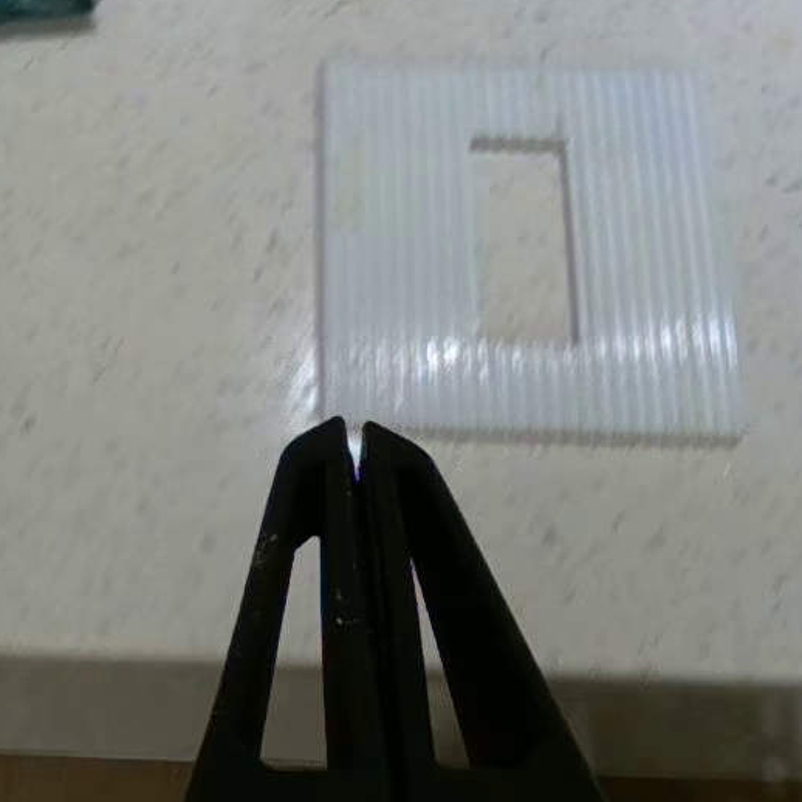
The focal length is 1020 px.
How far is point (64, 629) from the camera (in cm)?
27.1
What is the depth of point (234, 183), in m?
0.31
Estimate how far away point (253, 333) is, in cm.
30.0
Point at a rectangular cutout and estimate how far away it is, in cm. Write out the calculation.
Pixel: (528, 250)
Endpoints: (477, 243), (567, 239)
Size in the image = √((567 − 477)² + (243 − 239)²) = 90 px
Actual size ≈ 2.8 cm
Distance = focal length × actual size ÷ size in the image = 1020 × 2.8 ÷ 90 = 31.7 cm
